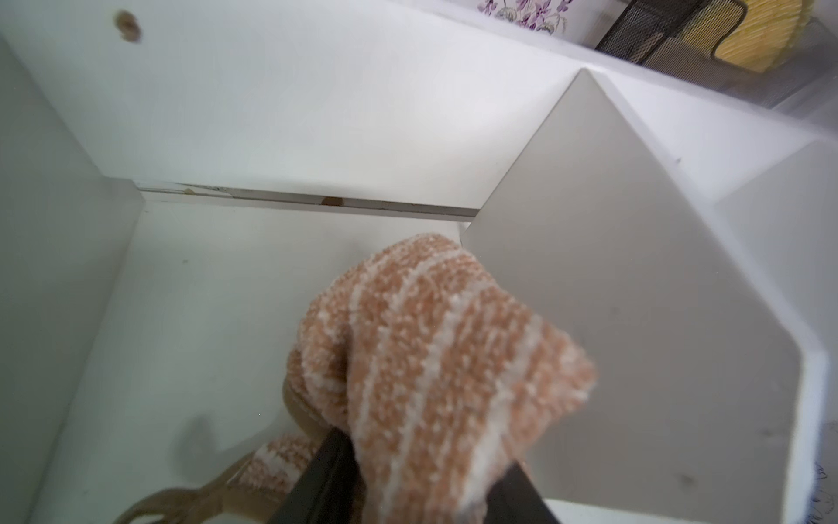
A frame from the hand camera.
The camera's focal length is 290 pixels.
The left/right gap between the gripper fingers and the small brown crumb @ (x=126, y=24) measures 79 mm to the left.
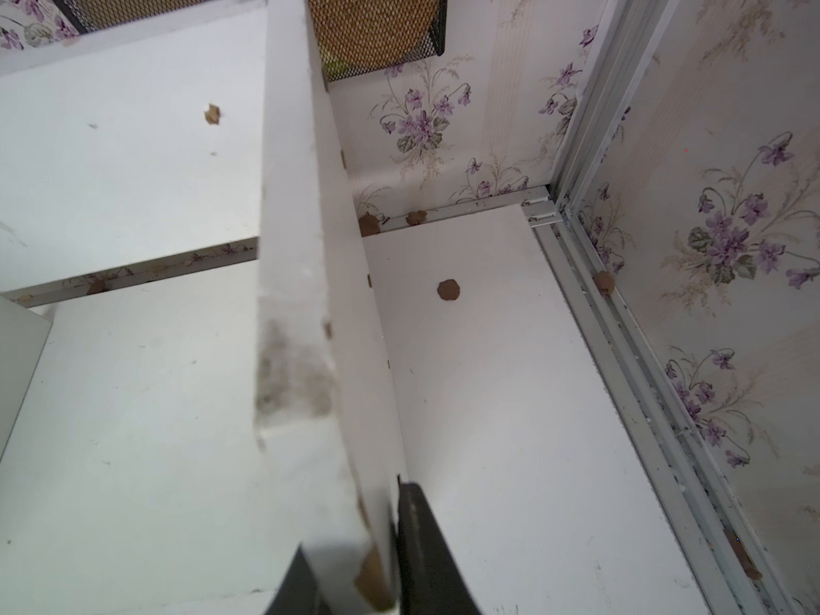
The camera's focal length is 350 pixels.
The left/right gap between the gripper fingers and the small brown crumb @ (x=449, y=289) measures 110 mm to the right.
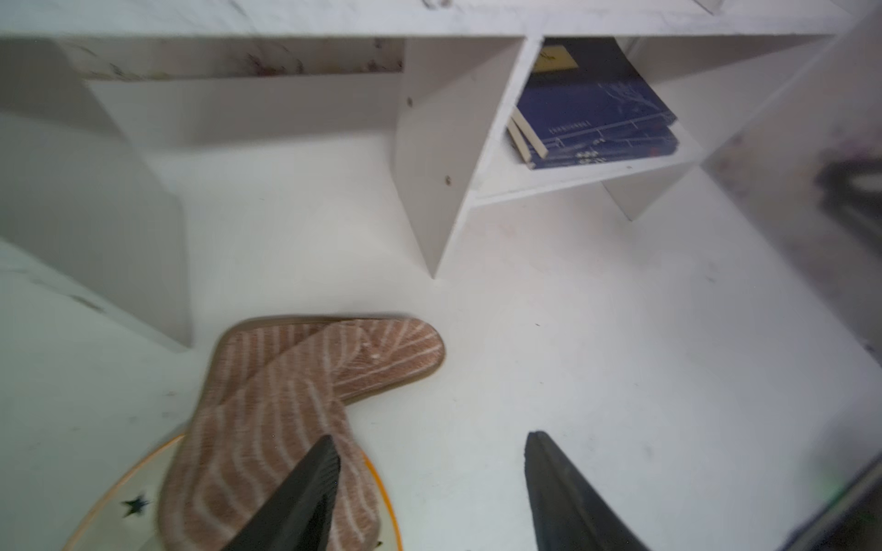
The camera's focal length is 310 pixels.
The left/right gap between the gripper fingers and the striped tan-pink cloth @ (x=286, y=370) measures 124 mm to the left.
